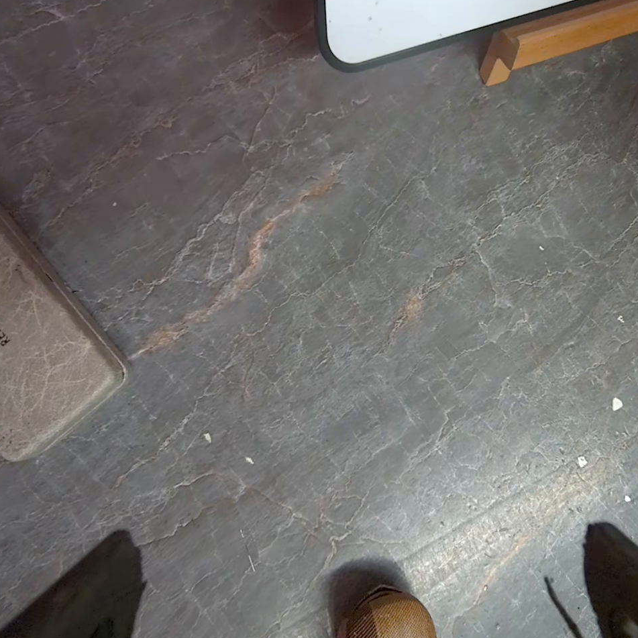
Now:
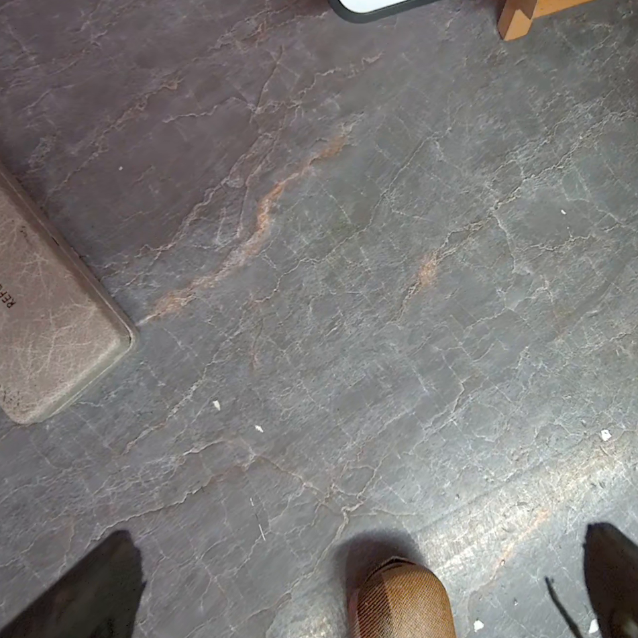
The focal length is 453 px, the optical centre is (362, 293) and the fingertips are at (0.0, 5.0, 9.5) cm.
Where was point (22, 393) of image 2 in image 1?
[15, 431]
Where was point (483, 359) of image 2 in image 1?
[467, 389]
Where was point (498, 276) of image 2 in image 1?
[480, 309]
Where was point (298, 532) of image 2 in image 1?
[287, 562]
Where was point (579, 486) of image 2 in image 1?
[557, 512]
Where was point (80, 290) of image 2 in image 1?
[75, 327]
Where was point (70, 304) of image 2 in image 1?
[65, 342]
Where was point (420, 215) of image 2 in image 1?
[407, 251]
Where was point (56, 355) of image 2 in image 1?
[50, 392]
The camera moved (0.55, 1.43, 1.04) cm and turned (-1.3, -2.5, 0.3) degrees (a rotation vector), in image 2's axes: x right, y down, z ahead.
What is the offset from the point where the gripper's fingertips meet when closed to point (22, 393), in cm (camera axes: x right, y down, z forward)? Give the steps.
Match in image 1: (15, 431)
Lens distortion: small
Corrected for the turn = (15, 431) rotated by (1.3, 2.5, -0.3) degrees = (48, 417)
Disparity in x = 48 − 22 = 26 px
Pixels from centre = 48 − 362 = -314 px
Depth = (focal length × move right − pixels from centre × move ahead) ÷ disparity = (453 × 0.55 − (-314) × 1.04) ÷ 26 = (249.15 − (-326.56)) ÷ 26 = 575.71 ÷ 26 = 22.1 cm
Right of the camera ≈ -16.6 cm
Down from the camera ≈ 4.6 cm
From the fingertips = (right, down, depth) − fingertips = (-16.6, 4.6, 22.1) − (0.0, 5.0, 9.5) = (-16.6, -0.4, 12.6) cm
Between the fingers? no
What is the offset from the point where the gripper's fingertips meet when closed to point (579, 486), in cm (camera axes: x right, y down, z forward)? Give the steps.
Match in image 1: (557, 512)
Lens distortion: small, but non-square pixels can throw off triangulation
Estimated depth ≈ 30.4 cm
Right of the camera ≈ 14.6 cm
Down from the camera ≈ 12.2 cm
From the fingertips = (right, down, depth) − fingertips = (14.6, 12.2, 30.4) − (0.0, 5.0, 9.5) = (14.6, 7.2, 20.9) cm
Between the fingers? no
